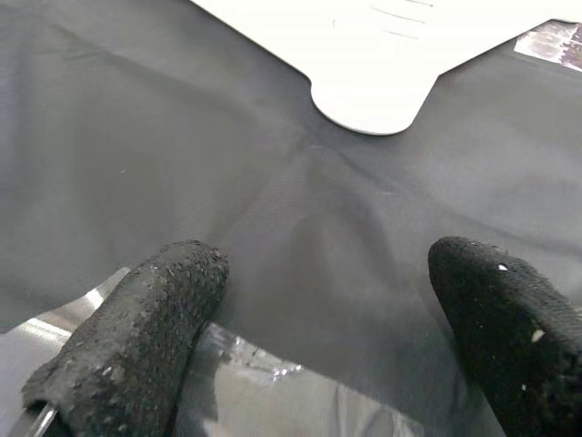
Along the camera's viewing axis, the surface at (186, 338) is 3.0 inches out.
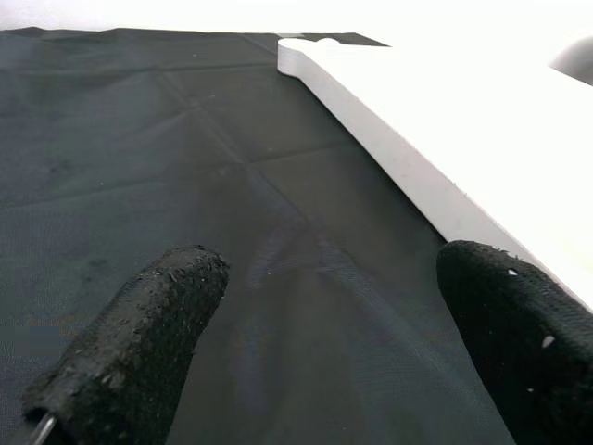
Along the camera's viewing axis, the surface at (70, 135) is 12.1 inches out.
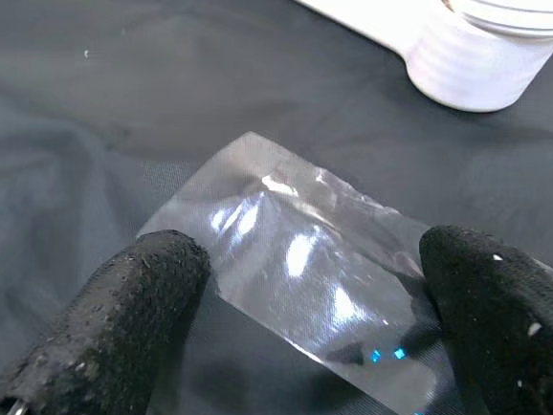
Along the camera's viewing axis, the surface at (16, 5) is 9.5 inches out.
